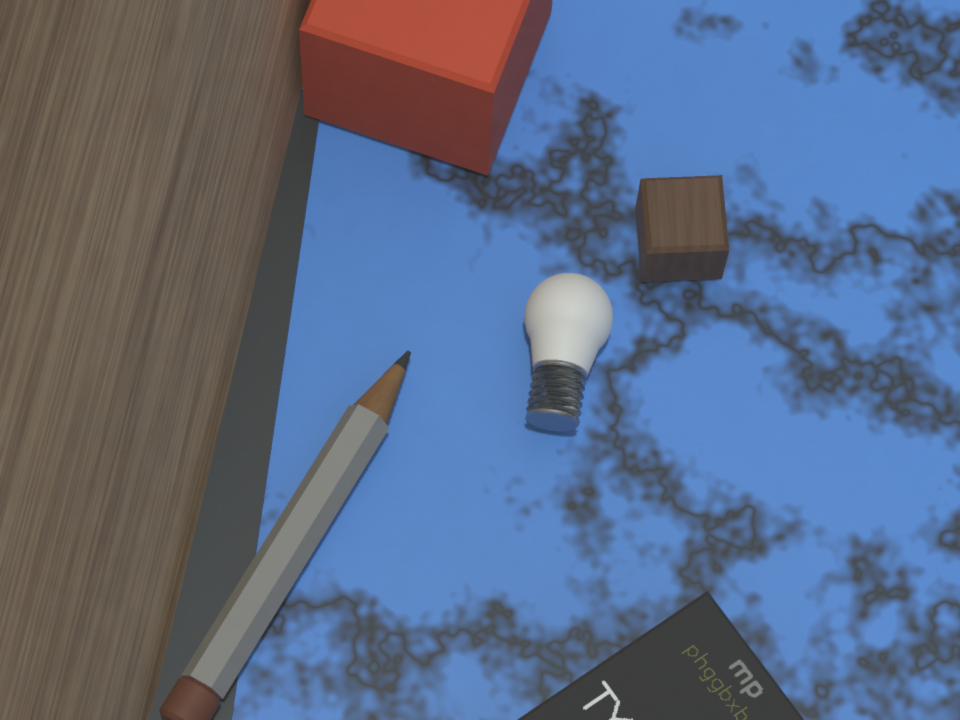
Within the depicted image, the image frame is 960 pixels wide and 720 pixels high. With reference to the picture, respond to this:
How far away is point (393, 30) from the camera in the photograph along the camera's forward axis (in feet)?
2.103

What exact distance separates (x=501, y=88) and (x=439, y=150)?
31mm

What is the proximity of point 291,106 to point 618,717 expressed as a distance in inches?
6.30

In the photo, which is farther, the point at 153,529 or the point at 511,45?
the point at 511,45

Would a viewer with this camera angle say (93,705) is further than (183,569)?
No

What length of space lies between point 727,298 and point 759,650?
80 mm

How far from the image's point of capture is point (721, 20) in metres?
0.694

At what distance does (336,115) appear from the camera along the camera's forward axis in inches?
26.56

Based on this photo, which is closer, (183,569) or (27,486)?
(27,486)

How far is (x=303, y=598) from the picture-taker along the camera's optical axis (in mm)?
642

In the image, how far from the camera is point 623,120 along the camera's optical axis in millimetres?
685

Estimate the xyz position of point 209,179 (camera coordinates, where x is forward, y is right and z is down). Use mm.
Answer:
(569, -51, -34)

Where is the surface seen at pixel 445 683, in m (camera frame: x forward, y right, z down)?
(0.636, -0.007, 0.068)

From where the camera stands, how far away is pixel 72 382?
46.6 centimetres

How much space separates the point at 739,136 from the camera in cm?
68.4

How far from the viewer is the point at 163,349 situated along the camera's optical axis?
1.812 ft

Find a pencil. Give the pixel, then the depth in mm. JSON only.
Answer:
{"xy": [284, 552], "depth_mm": 634}

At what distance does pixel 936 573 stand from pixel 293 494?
138mm
